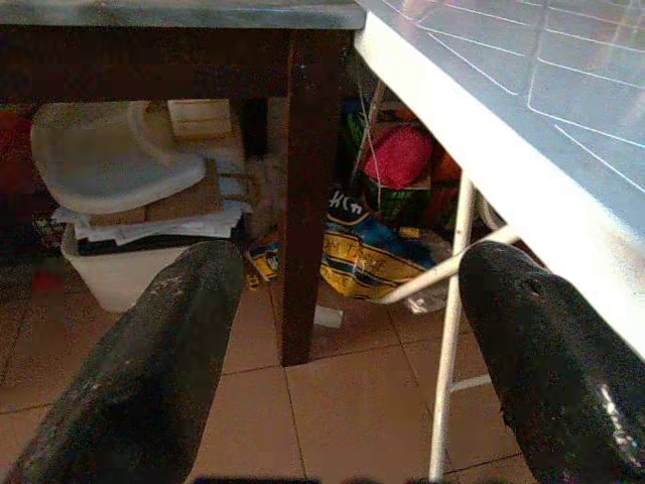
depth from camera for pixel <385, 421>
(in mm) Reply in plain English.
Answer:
From where the picture was taken, pixel <385, 421> is about 818 mm away.
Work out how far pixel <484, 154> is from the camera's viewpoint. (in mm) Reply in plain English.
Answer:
The range from the camera to pixel <484, 154> is 241 mm.
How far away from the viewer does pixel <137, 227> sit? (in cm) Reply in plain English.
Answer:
Looking through the camera, pixel <137, 227> is about 79.4 cm away.
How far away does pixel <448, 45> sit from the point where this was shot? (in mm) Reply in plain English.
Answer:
From the viewpoint of this photo, pixel <448, 45> is 308 mm away.
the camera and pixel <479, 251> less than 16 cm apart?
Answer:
Yes
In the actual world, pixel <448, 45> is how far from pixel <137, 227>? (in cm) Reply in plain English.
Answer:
The 3D distance between pixel <448, 45> and pixel <137, 227> comes to 67.6 cm.
